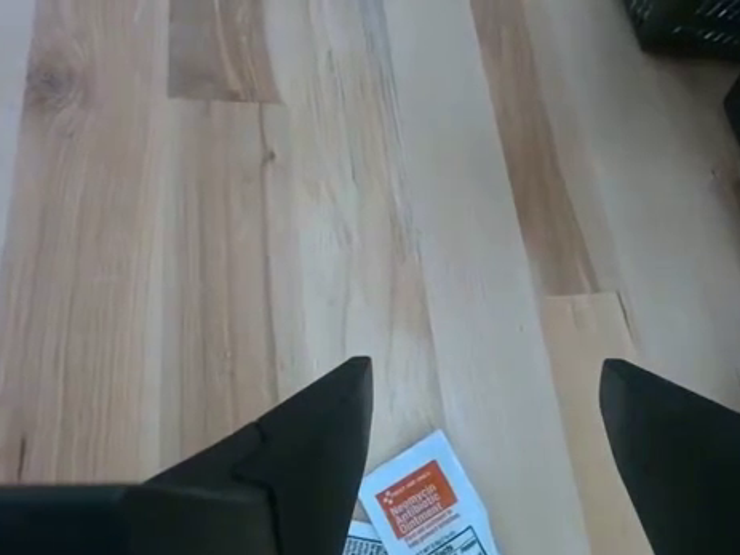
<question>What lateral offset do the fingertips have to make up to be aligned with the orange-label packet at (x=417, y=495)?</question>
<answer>0.7 inches to the left</answer>
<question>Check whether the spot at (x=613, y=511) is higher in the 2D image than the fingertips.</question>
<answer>no</answer>
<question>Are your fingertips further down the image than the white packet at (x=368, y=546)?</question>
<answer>no</answer>
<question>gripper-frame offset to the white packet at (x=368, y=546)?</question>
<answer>1.2 inches to the left, 2.7 inches down, 0.8 inches forward</answer>
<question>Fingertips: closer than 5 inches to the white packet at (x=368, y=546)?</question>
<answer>yes</answer>
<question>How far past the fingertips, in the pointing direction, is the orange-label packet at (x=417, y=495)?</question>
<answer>1.3 inches</answer>
